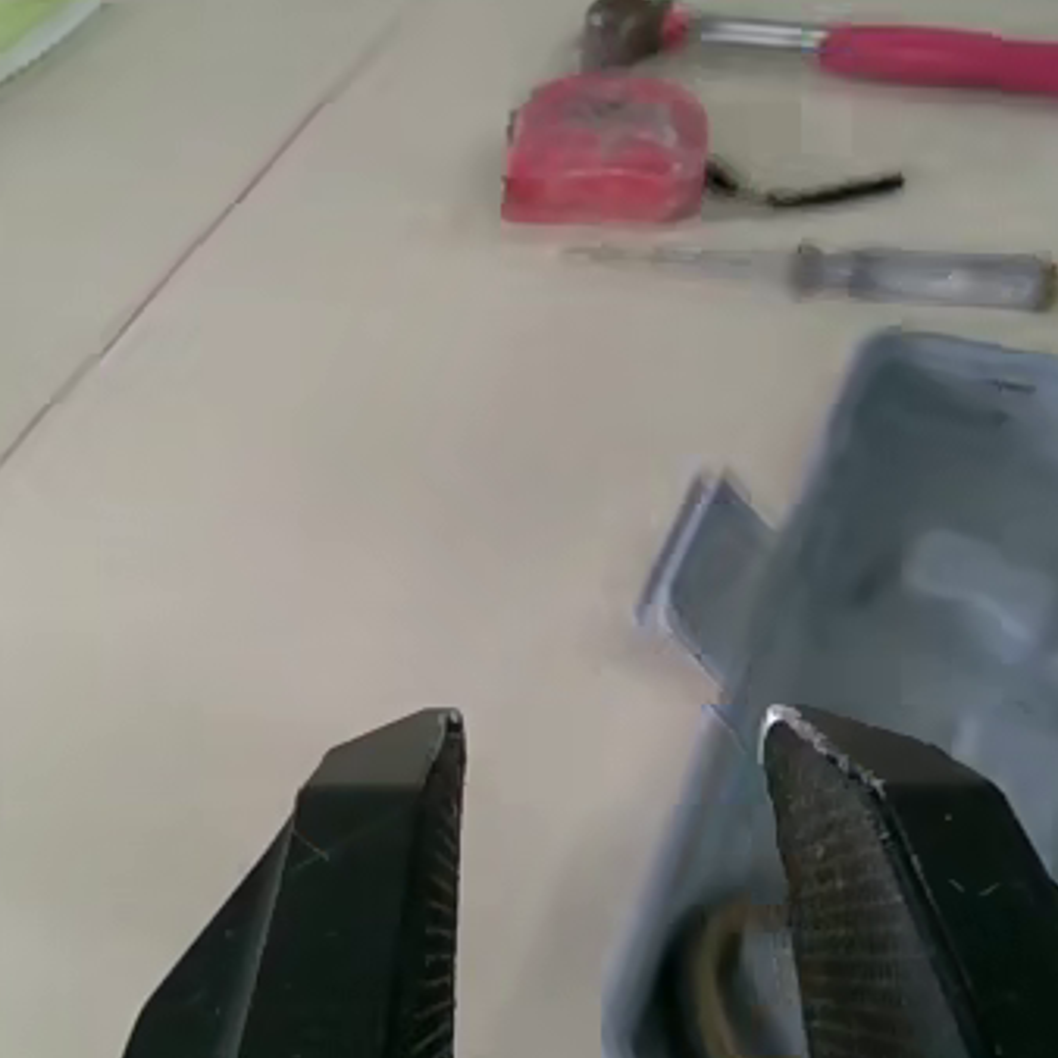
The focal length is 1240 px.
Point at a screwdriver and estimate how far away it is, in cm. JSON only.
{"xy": [1006, 280], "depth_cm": 32.0}
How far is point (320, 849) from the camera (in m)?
0.073
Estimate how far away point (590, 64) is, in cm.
40.6
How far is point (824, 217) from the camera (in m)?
0.353
